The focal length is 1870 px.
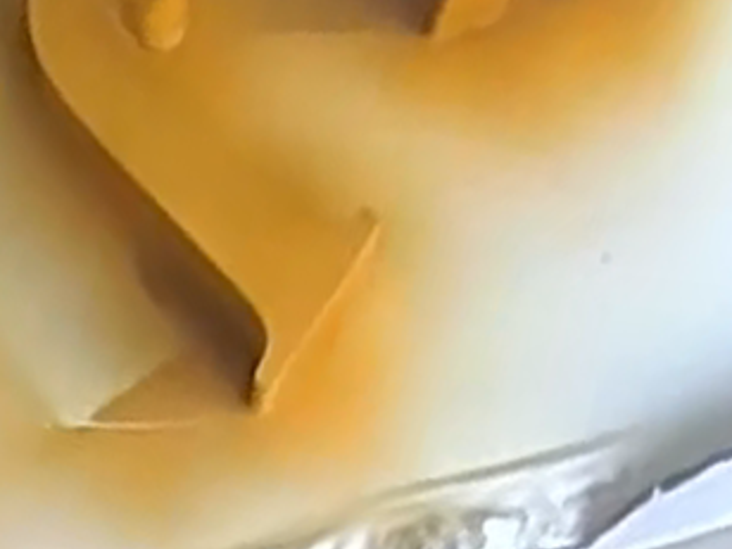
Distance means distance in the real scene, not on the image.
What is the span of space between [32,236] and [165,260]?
40 mm

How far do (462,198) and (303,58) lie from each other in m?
0.065

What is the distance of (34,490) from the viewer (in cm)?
52.0

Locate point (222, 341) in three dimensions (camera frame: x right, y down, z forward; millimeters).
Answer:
(-41, 19, 538)

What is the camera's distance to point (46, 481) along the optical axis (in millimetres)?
521

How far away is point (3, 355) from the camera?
0.531 m

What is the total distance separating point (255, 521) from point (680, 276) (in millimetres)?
143

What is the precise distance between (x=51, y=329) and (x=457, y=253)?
121mm

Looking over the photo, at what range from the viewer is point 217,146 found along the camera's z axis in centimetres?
54.3

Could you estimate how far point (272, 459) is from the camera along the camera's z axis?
53.1 centimetres

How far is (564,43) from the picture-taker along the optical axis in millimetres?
583

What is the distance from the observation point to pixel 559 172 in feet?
1.871

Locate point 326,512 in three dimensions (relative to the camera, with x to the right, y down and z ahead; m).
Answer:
(-0.011, 0.067, 0.529)

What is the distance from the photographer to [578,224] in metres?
0.563

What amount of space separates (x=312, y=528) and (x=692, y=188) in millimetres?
152

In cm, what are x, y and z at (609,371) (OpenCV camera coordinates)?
(6.9, 2.8, 54.6)

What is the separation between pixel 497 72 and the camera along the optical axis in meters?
0.578
